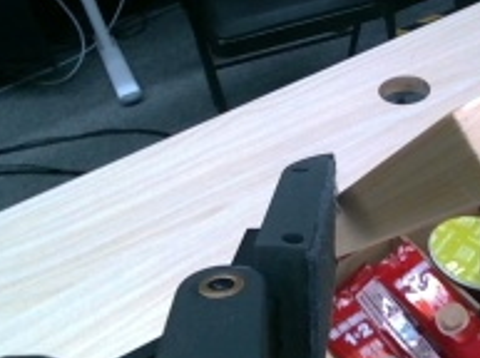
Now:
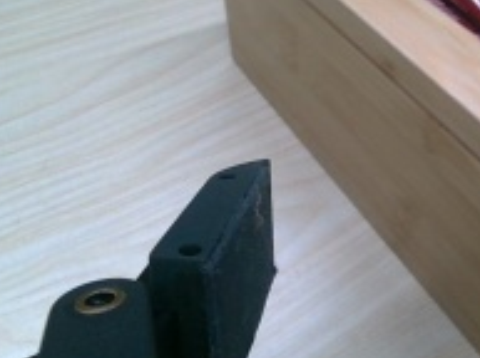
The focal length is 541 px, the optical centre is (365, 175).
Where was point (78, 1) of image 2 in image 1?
[147, 305]
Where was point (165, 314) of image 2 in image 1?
on the gripper
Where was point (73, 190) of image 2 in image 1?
out of view
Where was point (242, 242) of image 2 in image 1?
on the gripper
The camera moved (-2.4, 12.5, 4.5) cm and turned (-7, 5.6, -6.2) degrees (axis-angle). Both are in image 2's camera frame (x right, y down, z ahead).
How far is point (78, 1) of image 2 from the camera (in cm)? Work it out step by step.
In image 1: (147, 305)
Lens distortion: small
Corrected for the turn = (147, 305) rotated by (7, -5.6, 6.2) degrees = (78, 214)
Shift in y = 214 - 1 = 213 px
Pixels from centre = 214 - 175 = 39 px
Depth = (focal length * move down - pixels from centre * move ahead) / shift = (541 * 12.5 - 39 * 4.5) / 213 = (6762.5 - 175.5) / 213 = 6587 / 213 = 30.9 cm
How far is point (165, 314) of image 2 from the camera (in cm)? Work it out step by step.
In image 1: it moves with the camera, so can't triangulate
Depth by eye: about 7.0 cm
